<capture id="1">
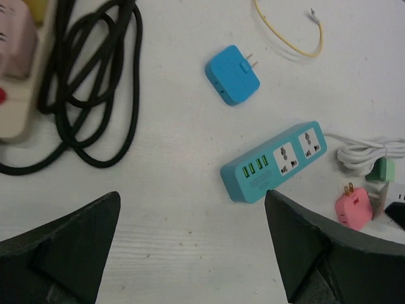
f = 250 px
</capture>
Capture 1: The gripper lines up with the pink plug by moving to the right.
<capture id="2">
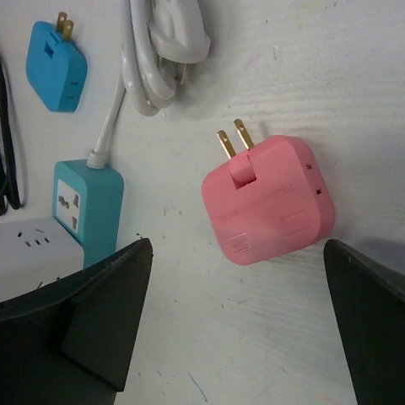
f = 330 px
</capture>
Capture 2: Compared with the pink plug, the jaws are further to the left in the image.
